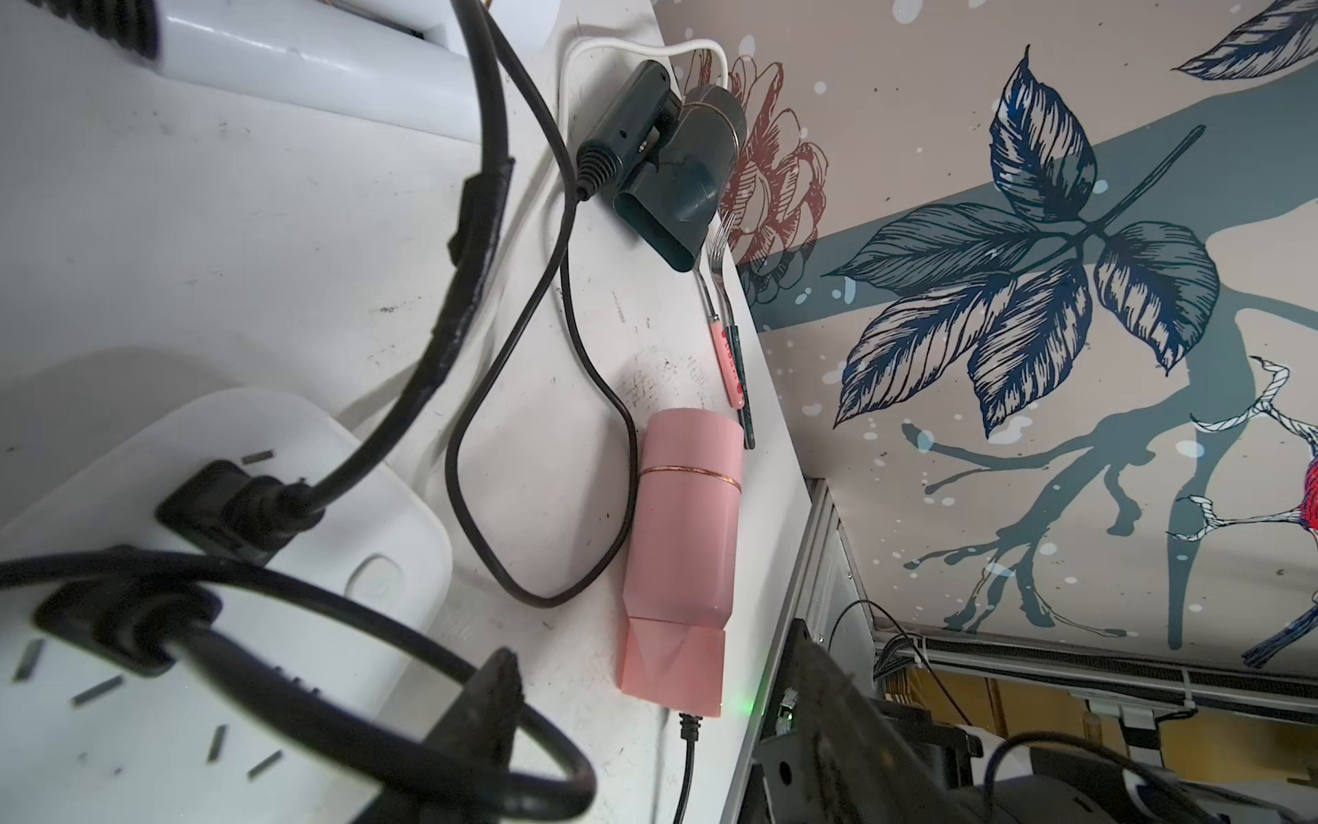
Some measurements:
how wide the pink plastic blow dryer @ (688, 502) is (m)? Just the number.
0.061
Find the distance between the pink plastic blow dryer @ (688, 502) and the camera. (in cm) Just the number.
27.0
